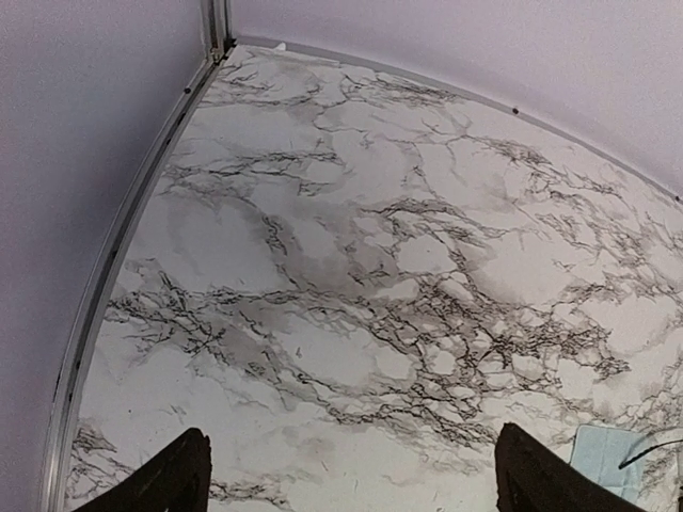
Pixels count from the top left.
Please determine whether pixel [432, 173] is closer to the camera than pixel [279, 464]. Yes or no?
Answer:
no
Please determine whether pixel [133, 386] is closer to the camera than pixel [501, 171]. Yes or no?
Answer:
yes
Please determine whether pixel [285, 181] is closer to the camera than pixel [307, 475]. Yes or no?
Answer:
no
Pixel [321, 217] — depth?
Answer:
Approximately 32.4 centimetres.
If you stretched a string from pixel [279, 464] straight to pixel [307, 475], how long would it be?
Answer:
roughly 2.4 centimetres
